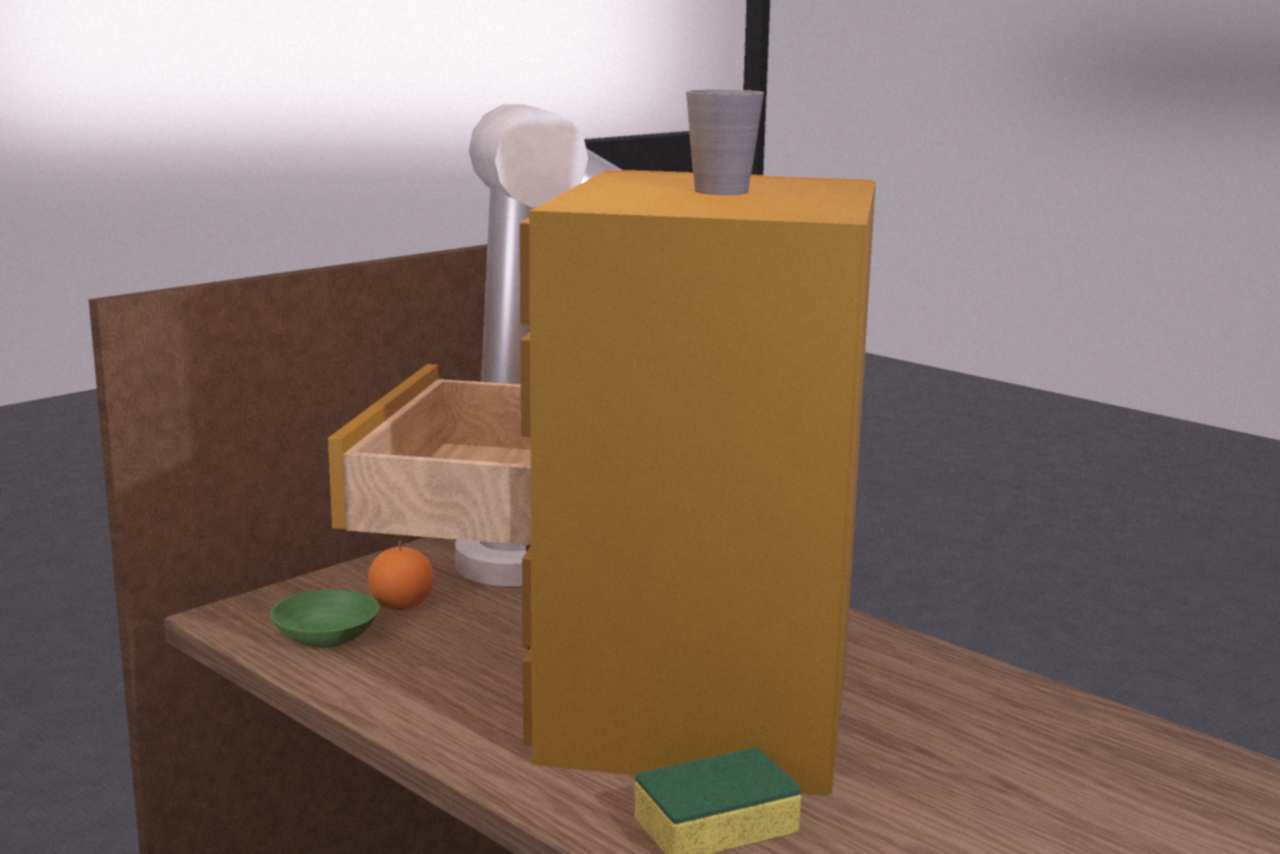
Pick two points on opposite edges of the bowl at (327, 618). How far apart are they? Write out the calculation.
Actual span ≈ 10.5 cm
Edge pixels: (271, 618), (374, 618)
Span in the image = 374 − 271 = 103 px
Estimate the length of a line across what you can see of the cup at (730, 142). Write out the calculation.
Actual span ≈ 5.5 cm
Edge pixels: (690, 142), (755, 142)
Span in the image = 755 − 690 = 65 px
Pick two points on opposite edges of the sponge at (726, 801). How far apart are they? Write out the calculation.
Actual span ≈ 13.1 cm
Edge pixels: (638, 821), (798, 786)
Span in the image = √((798 − 638)² + (821 − 786)²) = 164 px
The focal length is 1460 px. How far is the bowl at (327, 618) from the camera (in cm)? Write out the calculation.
Distance = focal length × actual span / span in the image = 1460 × 10.5 / 103 = 148.8 cm
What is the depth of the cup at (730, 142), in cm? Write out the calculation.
Distance = focal length × actual span / span in the image = 1460 × 5.5 / 65 = 123.5 cm
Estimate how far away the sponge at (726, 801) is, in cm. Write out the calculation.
Distance = focal length × actual span / span in the image = 1460 × 13.1 / 164 = 116.6 cm
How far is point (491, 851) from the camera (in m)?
2.11
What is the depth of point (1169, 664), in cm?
352.1
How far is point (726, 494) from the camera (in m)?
1.17
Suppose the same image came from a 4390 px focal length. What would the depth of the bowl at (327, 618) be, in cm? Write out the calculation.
Distance = focal length × actual span / span in the image = 4390 × 10.5 / 103 = 447.5 cm
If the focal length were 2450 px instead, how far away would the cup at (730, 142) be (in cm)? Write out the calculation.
Distance = focal length × actual span / span in the image = 2450 × 5.5 / 65 = 207.3 cm
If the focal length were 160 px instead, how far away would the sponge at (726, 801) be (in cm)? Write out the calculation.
Distance = focal length × actual span / span in the image = 160 × 13.1 / 164 = 12.8 cm
